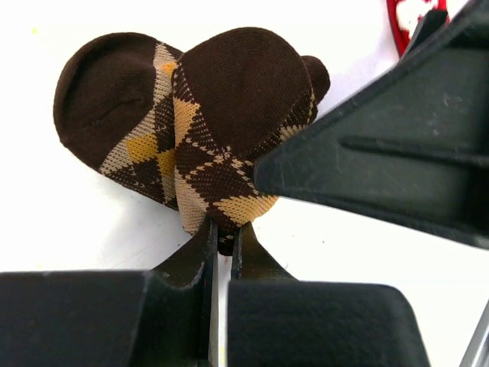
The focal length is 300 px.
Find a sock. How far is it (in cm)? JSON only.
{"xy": [247, 93], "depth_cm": 11.7}
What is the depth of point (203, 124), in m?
0.120
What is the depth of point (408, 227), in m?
0.096
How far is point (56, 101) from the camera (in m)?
0.125
